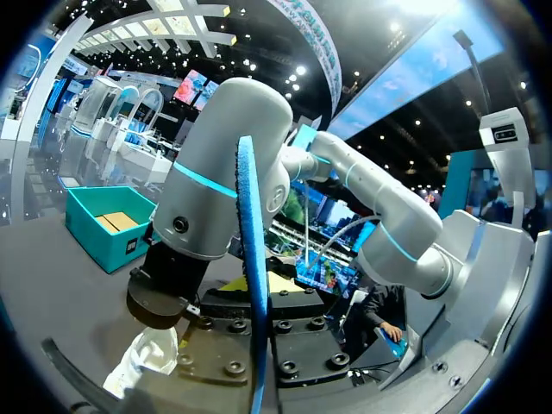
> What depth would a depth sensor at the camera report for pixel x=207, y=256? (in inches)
about 7 inches
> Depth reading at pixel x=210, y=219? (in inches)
about 6 inches
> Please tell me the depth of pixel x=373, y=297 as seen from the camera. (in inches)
about 42 inches
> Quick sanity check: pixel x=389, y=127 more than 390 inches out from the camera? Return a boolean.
false
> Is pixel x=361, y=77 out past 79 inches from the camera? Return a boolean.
true
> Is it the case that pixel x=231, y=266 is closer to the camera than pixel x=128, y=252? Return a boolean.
false
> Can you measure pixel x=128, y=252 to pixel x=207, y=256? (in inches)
about 19 inches
